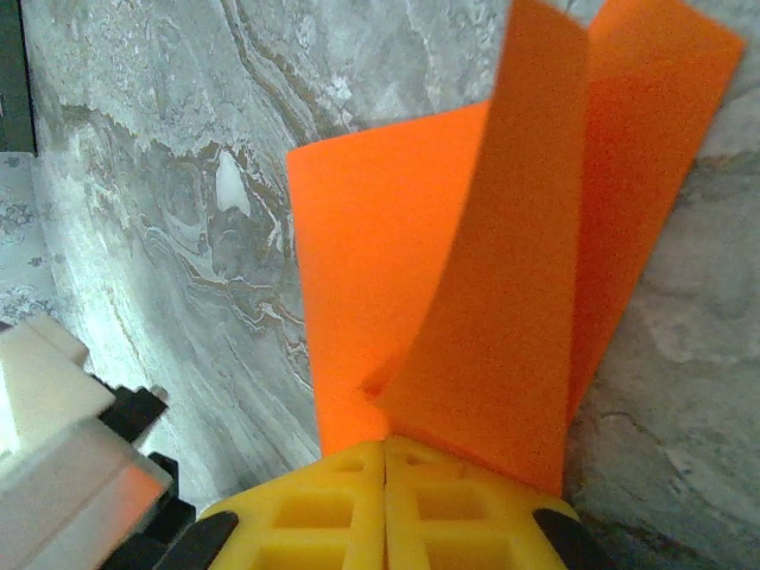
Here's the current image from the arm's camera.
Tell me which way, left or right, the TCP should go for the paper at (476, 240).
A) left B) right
B
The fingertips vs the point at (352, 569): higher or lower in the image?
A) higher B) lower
A
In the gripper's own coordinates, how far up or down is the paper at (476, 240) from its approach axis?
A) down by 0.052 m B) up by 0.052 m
B
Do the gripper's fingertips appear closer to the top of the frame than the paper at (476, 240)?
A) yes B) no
B
